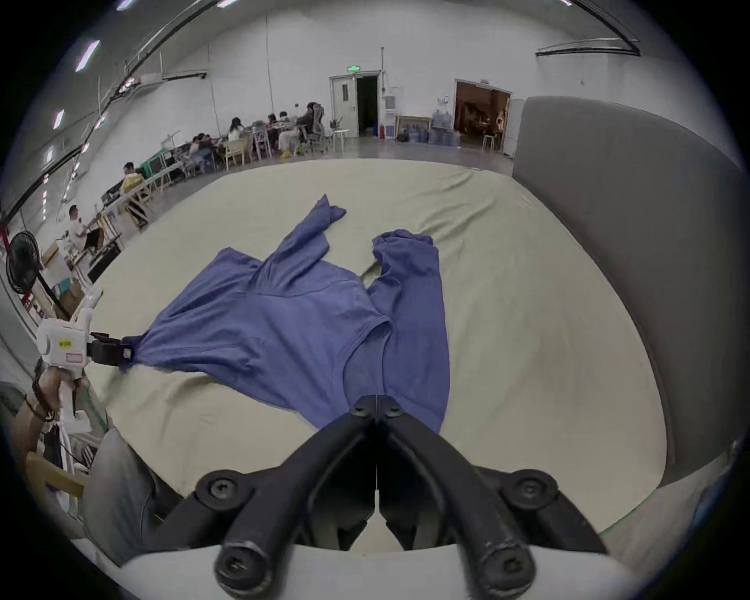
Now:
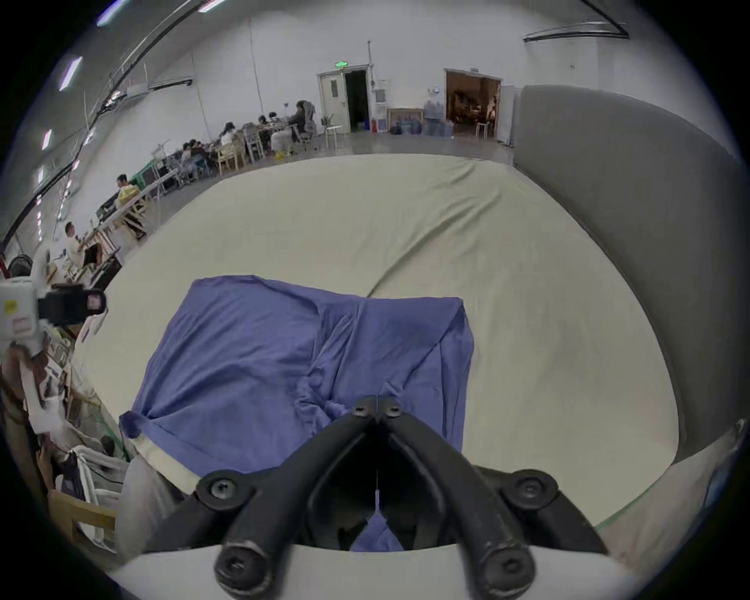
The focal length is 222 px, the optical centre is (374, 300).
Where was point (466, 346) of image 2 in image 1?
[445, 345]
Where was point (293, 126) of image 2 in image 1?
[301, 127]
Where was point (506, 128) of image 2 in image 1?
[513, 141]
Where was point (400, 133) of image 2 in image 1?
[408, 141]
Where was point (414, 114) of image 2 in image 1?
[422, 123]
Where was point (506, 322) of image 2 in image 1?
[484, 324]
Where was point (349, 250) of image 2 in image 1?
[340, 249]
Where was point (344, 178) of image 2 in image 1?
[344, 181]
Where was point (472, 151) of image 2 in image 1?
[475, 161]
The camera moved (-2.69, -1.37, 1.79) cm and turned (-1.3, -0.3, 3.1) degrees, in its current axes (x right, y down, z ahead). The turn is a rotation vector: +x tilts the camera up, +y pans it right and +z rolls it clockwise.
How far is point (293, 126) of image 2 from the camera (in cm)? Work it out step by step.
Same point in image 1: (301, 127)
Lens distortion: too large to triangulate
Estimated depth ≈ 326.5 cm
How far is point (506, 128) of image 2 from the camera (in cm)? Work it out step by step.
Same point in image 1: (513, 141)
Lens distortion: too large to triangulate
Estimated depth ≈ 409.6 cm
